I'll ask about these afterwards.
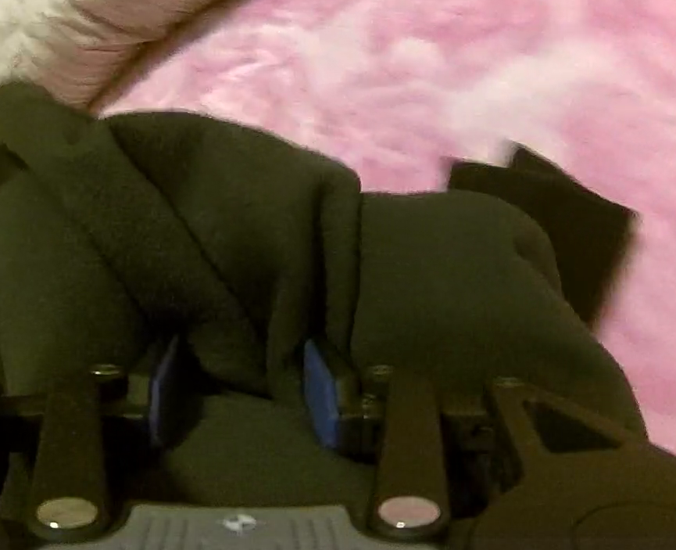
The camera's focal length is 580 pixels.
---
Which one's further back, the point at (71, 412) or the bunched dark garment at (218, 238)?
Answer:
bunched dark garment at (218, 238)
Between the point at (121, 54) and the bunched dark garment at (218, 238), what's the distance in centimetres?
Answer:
40.5
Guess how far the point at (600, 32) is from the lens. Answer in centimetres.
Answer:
20.7
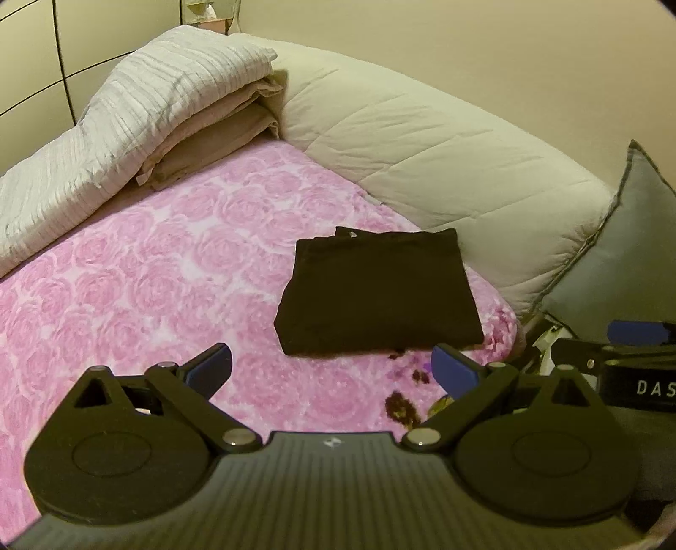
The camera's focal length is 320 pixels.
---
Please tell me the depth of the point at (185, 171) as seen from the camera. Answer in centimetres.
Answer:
77.0
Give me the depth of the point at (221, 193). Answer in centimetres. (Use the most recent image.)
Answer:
72.5
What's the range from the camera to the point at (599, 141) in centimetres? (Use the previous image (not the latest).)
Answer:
19.5
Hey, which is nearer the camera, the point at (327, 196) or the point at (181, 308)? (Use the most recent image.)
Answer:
point at (181, 308)
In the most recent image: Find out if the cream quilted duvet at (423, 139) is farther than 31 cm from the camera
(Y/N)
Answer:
Y
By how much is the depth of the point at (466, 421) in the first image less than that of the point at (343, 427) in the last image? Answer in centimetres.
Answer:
30.0
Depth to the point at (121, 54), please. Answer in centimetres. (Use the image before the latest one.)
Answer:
45.4
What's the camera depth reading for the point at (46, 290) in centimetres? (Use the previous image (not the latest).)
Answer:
11.7
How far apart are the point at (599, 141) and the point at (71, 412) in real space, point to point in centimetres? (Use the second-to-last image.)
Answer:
19.1
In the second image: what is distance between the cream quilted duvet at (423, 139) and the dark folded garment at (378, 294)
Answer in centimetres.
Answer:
32.5
